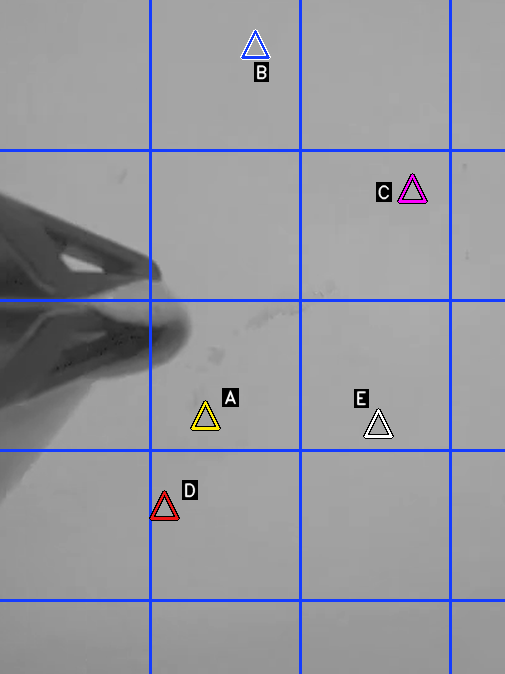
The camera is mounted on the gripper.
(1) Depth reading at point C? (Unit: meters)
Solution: 0.528 m
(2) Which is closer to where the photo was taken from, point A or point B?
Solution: point B
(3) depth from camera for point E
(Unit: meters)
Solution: 0.586 m
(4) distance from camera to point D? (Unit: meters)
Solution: 0.594 m
